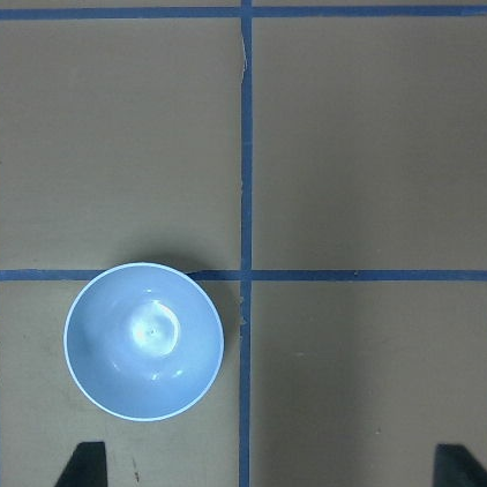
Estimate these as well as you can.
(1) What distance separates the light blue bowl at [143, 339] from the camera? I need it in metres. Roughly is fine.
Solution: 0.51 m.
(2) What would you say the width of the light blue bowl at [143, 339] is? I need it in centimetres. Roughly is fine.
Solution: 14 cm.
